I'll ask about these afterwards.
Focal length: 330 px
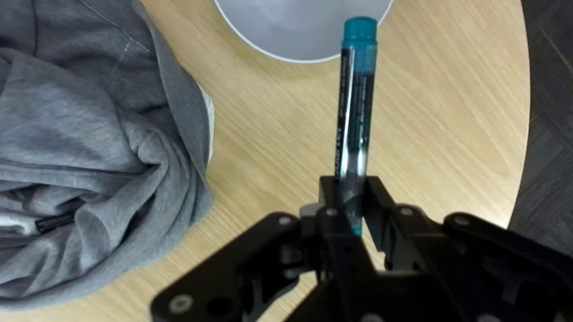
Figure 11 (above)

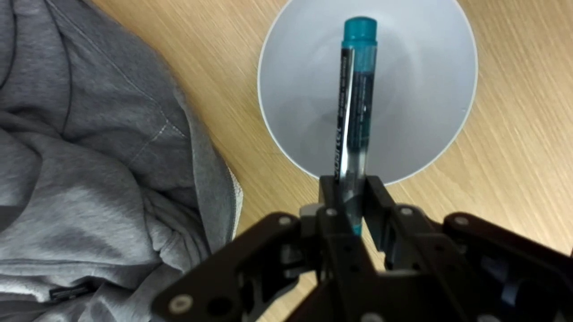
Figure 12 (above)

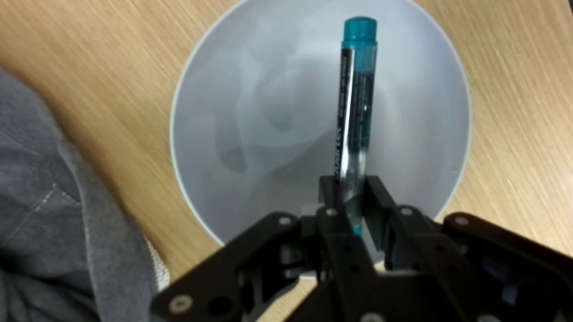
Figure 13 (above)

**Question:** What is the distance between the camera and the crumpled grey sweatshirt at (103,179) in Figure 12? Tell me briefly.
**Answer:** Depth: 0.266m.

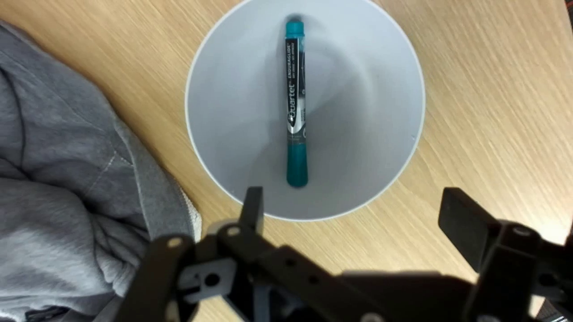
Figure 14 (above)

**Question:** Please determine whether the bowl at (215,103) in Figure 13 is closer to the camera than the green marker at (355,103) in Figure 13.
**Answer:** No.

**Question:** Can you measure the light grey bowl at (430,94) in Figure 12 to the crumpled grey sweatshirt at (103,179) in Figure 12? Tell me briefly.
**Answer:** Roughly 0.285m.

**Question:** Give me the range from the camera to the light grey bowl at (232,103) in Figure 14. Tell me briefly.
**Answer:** The depth is 0.277m.

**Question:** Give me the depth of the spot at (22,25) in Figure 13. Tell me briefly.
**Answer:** Around 0.206m.

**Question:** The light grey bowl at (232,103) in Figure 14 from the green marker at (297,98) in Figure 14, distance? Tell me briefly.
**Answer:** Just about 0.055m.

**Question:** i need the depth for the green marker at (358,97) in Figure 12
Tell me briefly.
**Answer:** 0.144m, roughly.

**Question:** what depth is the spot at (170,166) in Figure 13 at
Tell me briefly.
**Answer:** Close to 0.240m.

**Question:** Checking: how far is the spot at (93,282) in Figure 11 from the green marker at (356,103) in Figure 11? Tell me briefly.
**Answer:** Close to 0.297m.

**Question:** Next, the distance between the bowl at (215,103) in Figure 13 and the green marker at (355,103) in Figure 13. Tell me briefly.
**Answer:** It comes to 0.095m.

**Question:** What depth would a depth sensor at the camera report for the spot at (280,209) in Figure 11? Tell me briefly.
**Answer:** The camera is 0.380m from the spot at (280,209) in Figure 11.

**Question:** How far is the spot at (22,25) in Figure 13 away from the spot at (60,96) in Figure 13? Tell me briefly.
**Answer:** My estimate is 0.046m.

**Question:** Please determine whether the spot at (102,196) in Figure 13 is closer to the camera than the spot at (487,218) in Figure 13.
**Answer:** Yes.

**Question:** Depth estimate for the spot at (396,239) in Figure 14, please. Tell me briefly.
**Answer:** I'd estimate 0.339m.

